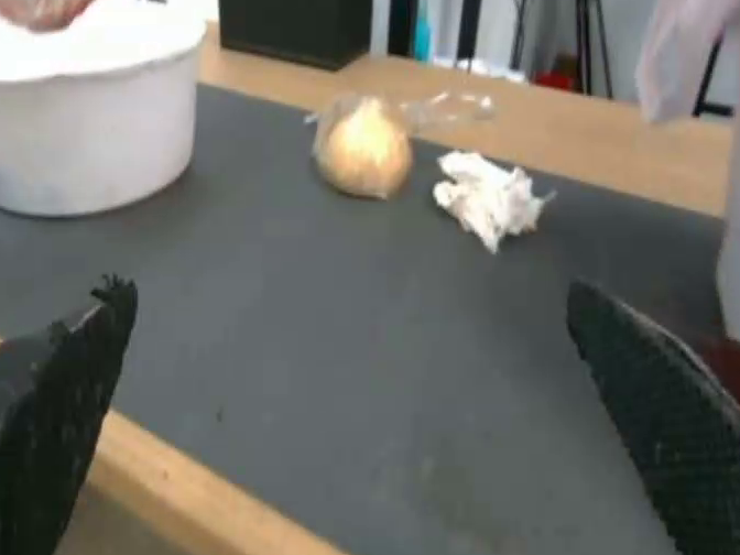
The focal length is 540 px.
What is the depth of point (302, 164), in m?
0.523
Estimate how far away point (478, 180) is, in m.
0.439
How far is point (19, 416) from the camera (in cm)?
8.0
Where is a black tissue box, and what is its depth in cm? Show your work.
Position in the image: (295, 13)
Opposite edges: (219, 0), (370, 19)
Size in pixels = √((370 − 219)² + (19 − 0)²) = 152 px
Physical size ≈ 22.2 cm
Depth = focal length × physical size ÷ size in pixels = 540 × 22.2 ÷ 152 = 78.9 cm
